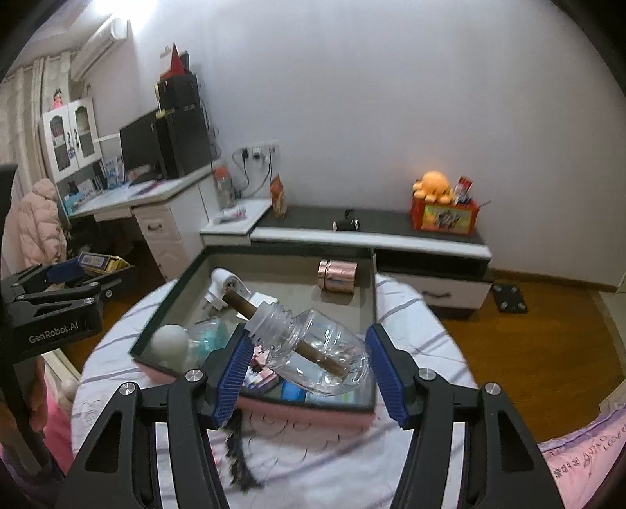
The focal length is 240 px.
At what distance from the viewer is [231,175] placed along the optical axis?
4.442 feet

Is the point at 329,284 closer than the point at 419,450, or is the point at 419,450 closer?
the point at 419,450

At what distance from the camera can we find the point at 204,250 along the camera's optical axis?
0.383 meters

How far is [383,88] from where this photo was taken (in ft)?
2.897

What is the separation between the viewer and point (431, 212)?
100.4cm

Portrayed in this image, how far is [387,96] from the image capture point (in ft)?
2.965

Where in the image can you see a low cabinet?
(372, 235)

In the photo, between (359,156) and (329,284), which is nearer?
(329,284)

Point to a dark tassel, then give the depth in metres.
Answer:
(239, 458), 0.171 metres

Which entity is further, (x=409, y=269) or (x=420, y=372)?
(x=409, y=269)

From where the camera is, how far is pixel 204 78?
3.235 ft

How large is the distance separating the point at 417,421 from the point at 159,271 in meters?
2.054

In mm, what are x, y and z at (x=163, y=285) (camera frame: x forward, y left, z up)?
(1560, 1077, -125)

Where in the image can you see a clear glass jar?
(313,352)

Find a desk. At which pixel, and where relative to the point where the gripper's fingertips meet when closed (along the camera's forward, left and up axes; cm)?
(129, 200), offset (84.4, 94.1, 39.4)

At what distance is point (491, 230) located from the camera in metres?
1.144

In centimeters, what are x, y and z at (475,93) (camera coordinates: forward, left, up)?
(73.5, -83.2, 86.7)

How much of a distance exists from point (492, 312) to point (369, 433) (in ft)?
4.420

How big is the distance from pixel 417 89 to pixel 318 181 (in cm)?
74.8

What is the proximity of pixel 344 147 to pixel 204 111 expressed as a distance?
0.854 metres

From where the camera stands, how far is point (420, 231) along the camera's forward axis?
1.064 meters
